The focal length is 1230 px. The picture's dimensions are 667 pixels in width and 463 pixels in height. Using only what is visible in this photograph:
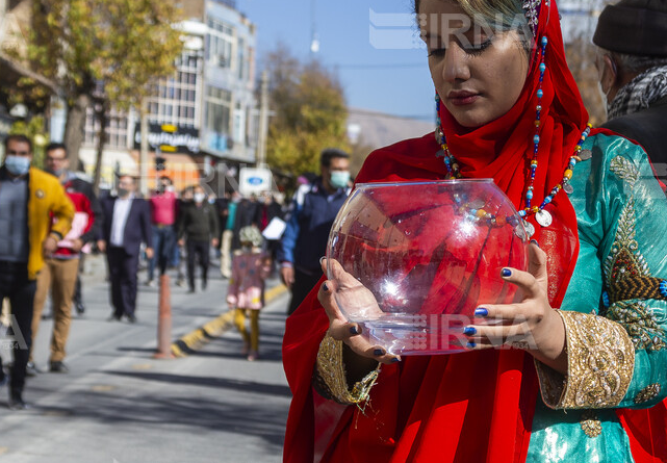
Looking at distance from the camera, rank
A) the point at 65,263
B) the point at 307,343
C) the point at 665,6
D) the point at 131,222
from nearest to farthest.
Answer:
the point at 307,343
the point at 665,6
the point at 65,263
the point at 131,222

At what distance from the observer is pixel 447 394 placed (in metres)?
1.94

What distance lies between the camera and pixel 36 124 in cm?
3135

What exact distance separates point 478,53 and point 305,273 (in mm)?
7930

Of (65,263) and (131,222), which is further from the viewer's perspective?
(131,222)

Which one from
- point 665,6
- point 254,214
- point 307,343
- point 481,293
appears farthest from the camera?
point 254,214

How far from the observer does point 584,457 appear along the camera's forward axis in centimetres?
197

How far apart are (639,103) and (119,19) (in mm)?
26206

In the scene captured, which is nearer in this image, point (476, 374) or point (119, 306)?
point (476, 374)

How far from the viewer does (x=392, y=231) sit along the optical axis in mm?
1922

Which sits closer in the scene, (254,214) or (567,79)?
(567,79)

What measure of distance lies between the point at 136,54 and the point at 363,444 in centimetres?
2733

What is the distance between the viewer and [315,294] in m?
2.06

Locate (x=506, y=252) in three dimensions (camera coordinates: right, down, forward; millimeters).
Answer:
(257, 31, 1823)

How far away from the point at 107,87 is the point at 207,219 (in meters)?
6.31

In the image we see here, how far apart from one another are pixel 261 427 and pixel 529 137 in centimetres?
746

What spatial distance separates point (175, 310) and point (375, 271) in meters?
18.4

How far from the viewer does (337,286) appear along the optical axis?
1.90 meters

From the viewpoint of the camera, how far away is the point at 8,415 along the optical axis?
9381 millimetres

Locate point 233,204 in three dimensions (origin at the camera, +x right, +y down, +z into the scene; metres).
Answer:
(-2.65, -0.72, 33.44)

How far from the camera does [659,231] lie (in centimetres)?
205

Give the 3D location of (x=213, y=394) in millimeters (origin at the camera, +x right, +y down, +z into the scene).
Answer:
(-1046, 1438, 10945)

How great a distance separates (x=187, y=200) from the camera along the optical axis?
2370 cm
